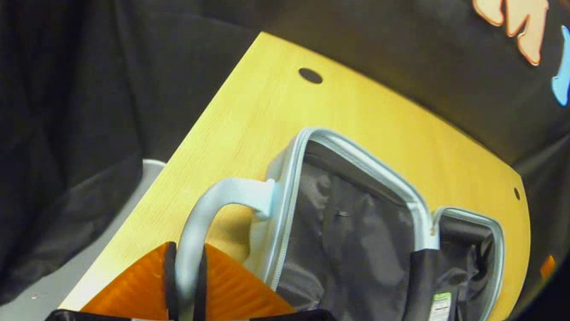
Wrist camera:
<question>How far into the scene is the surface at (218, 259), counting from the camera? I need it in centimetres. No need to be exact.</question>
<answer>12 centimetres.</answer>
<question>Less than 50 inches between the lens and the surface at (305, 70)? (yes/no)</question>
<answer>Yes.</answer>
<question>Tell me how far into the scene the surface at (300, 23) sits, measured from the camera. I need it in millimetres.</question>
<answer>558 millimetres.</answer>
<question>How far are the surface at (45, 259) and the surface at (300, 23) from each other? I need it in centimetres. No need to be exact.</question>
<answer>105 centimetres.</answer>
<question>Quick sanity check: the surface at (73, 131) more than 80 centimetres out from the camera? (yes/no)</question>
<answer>No.</answer>
